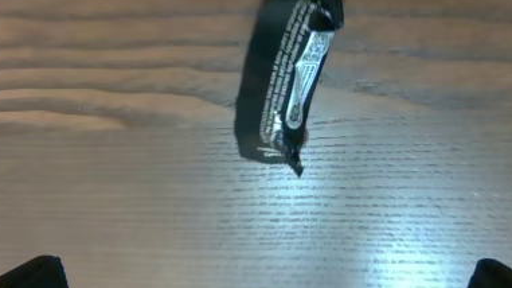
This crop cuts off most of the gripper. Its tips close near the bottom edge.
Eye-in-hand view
In this image, the Oreo packet seen at [300, 19] sits on the gripper's right.
In image space, the end effector points at the Oreo packet seen at [300, 19] after moving up.
